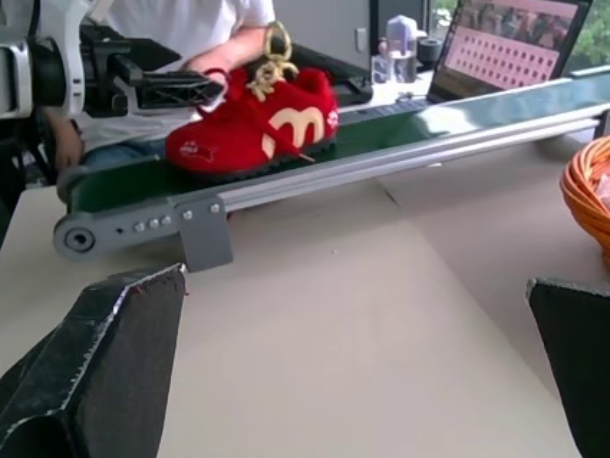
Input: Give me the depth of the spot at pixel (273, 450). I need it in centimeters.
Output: 28.5 cm.
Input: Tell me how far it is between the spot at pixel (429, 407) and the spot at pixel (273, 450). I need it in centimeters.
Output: 8.6 cm.
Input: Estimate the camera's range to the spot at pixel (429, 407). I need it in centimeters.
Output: 29.9 cm.
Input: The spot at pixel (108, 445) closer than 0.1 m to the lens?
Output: Yes.
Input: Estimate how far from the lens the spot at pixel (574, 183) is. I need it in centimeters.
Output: 38.4 cm.
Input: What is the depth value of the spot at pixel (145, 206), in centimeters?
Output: 42.2 cm.
